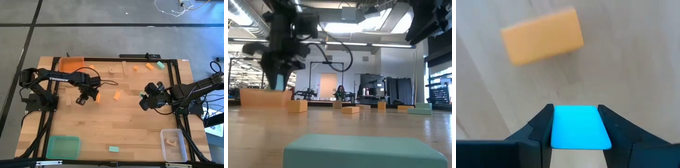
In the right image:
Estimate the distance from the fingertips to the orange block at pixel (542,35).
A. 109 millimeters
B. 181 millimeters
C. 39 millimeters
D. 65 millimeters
D.
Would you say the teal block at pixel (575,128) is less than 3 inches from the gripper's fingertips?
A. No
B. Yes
B.
